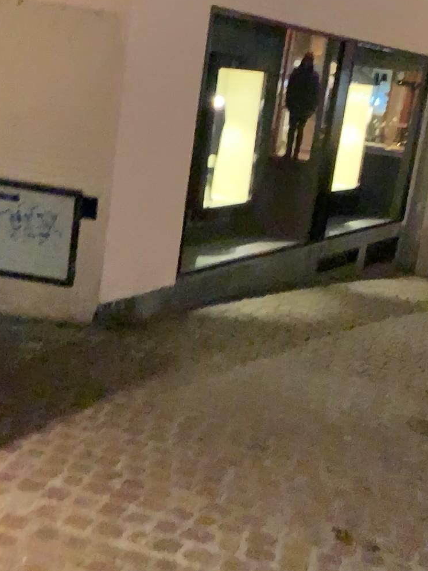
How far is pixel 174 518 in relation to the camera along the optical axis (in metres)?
3.01

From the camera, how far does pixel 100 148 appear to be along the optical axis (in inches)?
191

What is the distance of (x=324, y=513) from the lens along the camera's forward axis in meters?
3.21

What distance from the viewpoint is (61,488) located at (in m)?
3.14

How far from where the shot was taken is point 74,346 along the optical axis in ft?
15.8

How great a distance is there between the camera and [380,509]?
3.32m

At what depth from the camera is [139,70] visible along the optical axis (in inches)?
193

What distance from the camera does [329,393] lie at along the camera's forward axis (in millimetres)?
4678

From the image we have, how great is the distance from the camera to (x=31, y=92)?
484 cm

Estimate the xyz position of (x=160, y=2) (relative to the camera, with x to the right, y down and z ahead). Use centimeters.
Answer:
(-29, -153, 492)

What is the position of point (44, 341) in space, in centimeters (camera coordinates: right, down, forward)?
(-89, 30, 481)
